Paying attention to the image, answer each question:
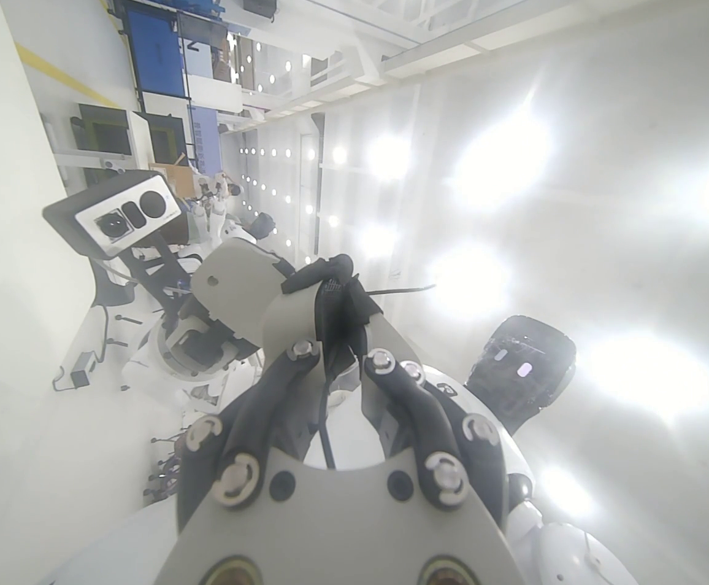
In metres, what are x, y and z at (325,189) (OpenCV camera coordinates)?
(-0.676, -2.407, 6.363)

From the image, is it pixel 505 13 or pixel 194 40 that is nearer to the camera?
pixel 505 13

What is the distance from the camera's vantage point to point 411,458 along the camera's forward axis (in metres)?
0.068

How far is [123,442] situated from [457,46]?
597.9cm

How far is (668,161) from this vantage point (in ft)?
8.161

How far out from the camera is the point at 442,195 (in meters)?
4.189

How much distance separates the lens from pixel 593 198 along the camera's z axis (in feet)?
9.480

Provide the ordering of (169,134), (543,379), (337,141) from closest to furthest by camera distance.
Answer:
(543,379)
(169,134)
(337,141)

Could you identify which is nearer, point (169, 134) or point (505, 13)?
point (169, 134)

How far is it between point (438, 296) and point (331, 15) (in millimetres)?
4847

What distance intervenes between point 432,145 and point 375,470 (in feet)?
16.143

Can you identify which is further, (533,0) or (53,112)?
(533,0)

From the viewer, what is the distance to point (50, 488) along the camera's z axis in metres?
1.500

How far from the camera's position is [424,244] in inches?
177.88

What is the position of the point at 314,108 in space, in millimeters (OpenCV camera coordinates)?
(-941, -4250, 6304)

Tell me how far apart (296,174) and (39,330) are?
23.891ft

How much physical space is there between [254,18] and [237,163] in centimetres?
270.8

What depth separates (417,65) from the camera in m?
4.206

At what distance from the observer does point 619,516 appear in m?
2.926

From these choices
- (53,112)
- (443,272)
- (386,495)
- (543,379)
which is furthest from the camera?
(443,272)

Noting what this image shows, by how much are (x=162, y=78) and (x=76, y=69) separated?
2.675m

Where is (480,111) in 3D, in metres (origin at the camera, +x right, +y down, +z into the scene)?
(1.677, -2.412, 3.677)

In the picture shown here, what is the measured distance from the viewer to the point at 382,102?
4925 millimetres
